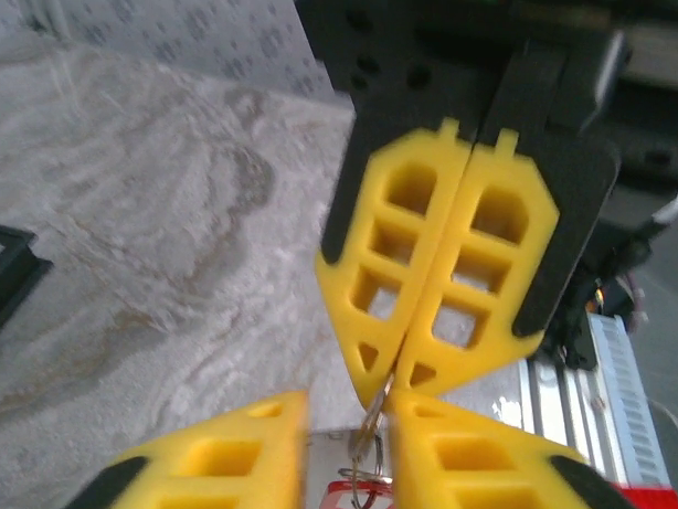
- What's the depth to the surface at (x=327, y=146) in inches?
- The depth is 22.5 inches.
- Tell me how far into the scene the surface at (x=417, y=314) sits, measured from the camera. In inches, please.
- Around 3.6 inches.
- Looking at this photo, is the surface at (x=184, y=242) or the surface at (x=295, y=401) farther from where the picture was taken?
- That would be the surface at (x=184, y=242).
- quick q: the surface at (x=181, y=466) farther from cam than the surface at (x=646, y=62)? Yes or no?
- no
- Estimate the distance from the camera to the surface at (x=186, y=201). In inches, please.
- 18.6 inches or so.
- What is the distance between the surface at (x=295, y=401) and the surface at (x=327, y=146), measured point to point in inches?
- About 20.4 inches apart.
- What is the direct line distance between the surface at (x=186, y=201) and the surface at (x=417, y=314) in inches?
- Somewhere around 16.8 inches.
